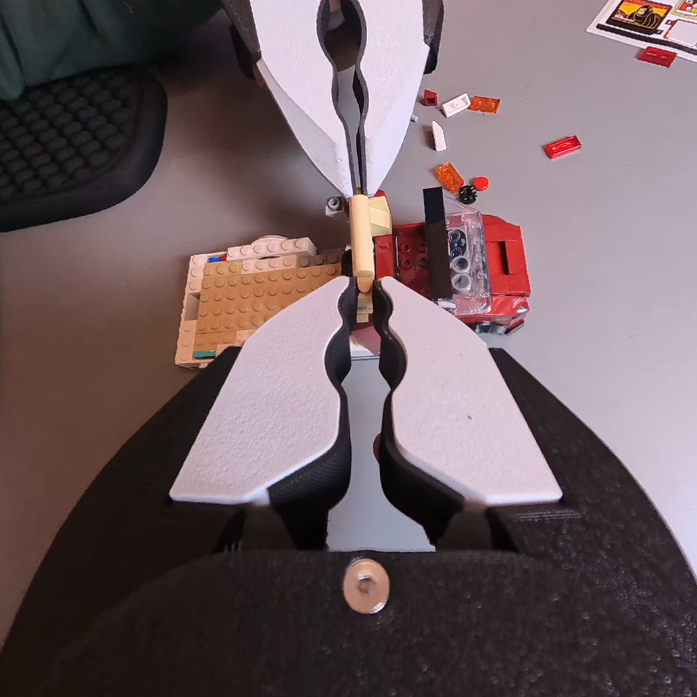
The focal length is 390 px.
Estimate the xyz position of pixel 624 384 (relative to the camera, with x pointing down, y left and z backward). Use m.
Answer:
(0.014, -0.124, -0.174)

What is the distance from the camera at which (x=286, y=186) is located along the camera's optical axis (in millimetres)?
248

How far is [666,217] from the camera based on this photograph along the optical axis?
18.2 centimetres

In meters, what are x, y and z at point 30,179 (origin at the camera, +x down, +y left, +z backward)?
(-0.124, 0.227, -0.283)

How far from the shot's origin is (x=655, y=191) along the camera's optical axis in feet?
0.609

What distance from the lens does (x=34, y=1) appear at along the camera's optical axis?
24.6cm

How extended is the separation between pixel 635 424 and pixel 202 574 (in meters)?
0.184

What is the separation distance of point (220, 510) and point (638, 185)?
0.236 metres

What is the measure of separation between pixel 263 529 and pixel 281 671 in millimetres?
18

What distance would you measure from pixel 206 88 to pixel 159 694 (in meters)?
0.351

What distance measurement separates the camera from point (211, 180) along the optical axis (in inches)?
10.46

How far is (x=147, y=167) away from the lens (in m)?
0.277

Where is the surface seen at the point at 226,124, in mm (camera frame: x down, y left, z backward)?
(-164, 88, -274)

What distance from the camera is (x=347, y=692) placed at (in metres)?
0.046

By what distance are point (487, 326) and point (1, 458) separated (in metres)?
0.294

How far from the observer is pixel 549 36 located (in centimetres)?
22.0

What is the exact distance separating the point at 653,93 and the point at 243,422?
270 millimetres

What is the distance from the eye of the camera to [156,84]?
0.289m
